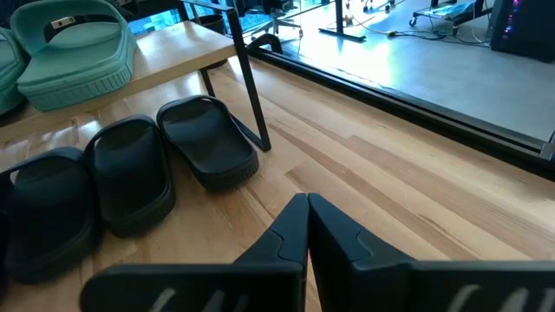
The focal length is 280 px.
The black slides at (131, 169) measures three inches across.
